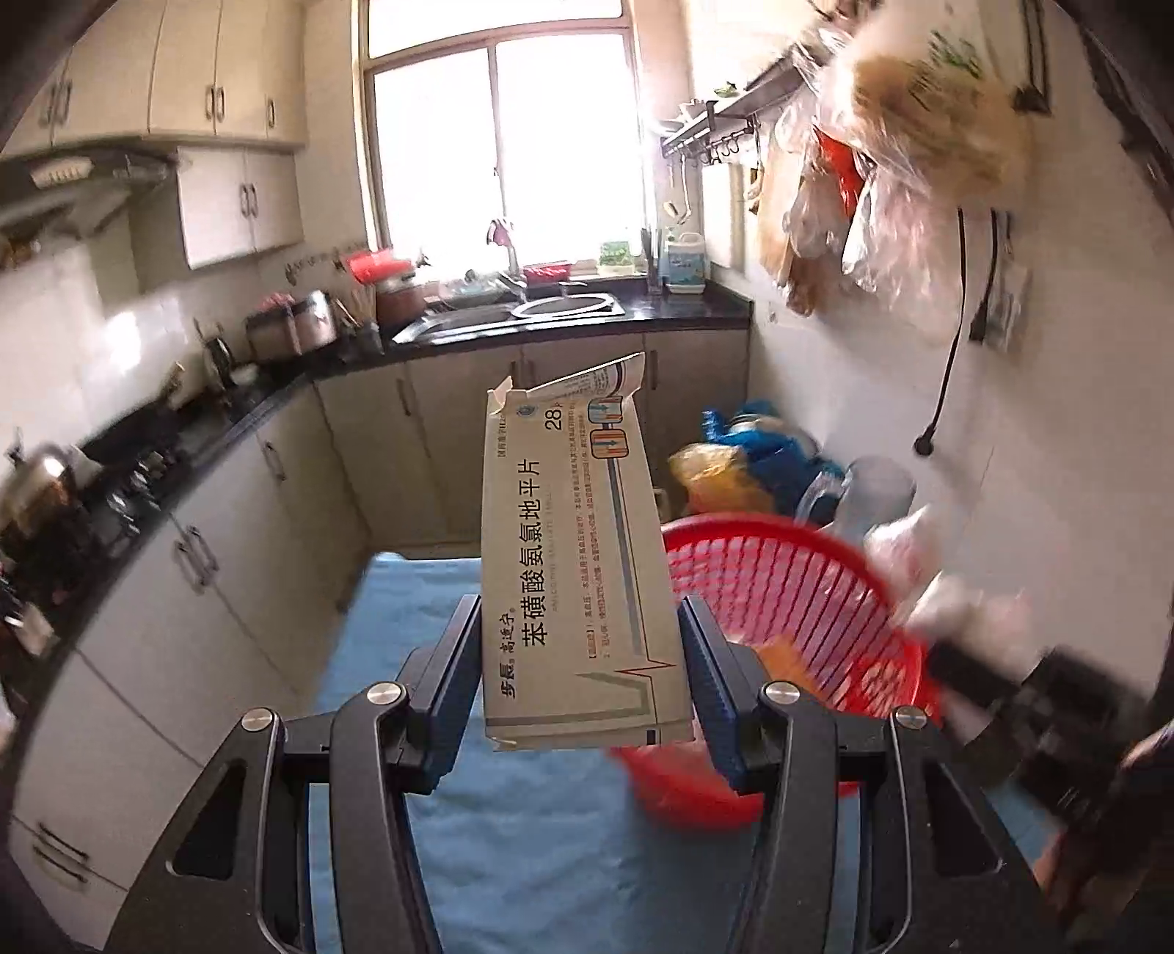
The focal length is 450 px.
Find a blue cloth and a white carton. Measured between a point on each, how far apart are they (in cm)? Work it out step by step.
Blue cloth: at (536, 849), depth ≈ 26.3 cm
White carton: at (580, 637), depth ≈ 10.8 cm
Difference in the image plane ≈ 24.1 cm
Depth difference = 26.3 - 10.8 = 15.5 cm
Distance = √(difference in the image plane² + depth difference²) = √(24.1² + 15.5²) = 28.7 cm
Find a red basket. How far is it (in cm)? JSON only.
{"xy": [772, 577], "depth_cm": 30.4}
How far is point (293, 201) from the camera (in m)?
1.30
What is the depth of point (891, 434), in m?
0.66
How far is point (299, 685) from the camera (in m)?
1.03
